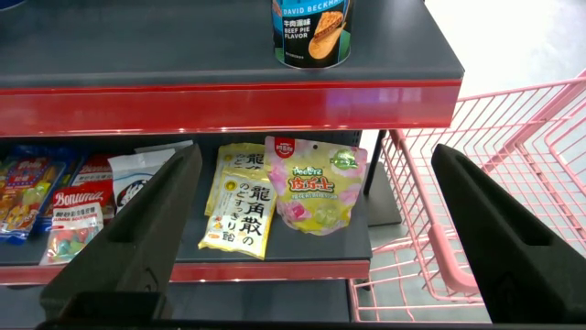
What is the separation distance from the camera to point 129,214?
83 mm

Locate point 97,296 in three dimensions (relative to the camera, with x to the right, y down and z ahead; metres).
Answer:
(-0.040, 0.027, 0.061)

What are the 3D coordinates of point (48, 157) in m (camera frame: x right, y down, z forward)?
(-0.574, -0.019, 0.693)

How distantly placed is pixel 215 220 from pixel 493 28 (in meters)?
2.056

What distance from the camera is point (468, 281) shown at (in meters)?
0.346

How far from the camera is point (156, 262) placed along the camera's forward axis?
84mm

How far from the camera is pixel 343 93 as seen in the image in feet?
0.846

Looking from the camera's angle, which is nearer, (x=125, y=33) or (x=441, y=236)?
(x=125, y=33)

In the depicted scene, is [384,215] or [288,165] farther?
[384,215]

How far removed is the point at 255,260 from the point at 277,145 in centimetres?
23.3

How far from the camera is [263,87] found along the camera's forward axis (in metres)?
0.256

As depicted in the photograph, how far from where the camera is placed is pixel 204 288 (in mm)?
913

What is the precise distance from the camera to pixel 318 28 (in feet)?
0.737

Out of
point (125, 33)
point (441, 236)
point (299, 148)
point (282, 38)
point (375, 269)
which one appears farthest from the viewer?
point (375, 269)

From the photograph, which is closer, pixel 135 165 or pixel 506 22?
pixel 135 165

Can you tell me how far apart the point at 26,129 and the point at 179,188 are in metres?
0.302

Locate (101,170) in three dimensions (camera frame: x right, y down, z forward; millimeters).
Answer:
(-438, 13, 675)

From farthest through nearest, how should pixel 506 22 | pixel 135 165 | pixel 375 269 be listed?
pixel 506 22
pixel 375 269
pixel 135 165

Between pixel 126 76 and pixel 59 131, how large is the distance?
105 mm

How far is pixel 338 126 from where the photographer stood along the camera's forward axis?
280 millimetres

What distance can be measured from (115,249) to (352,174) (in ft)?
1.526

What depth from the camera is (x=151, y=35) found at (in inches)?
11.63

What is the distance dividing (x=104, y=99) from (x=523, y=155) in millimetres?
814
